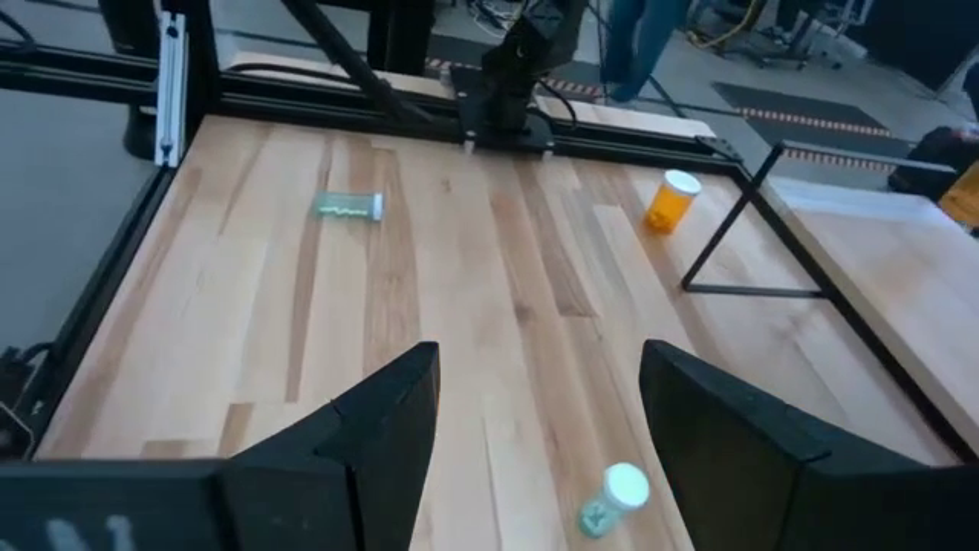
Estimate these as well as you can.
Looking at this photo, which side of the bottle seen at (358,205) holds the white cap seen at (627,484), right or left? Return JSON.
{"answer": "right"}
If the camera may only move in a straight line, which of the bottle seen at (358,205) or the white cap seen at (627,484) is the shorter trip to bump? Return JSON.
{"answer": "the white cap"}
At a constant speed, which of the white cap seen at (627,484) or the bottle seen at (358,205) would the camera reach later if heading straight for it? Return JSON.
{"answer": "the bottle"}
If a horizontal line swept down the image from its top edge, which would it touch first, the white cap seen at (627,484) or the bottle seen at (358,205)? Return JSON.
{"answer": "the bottle"}
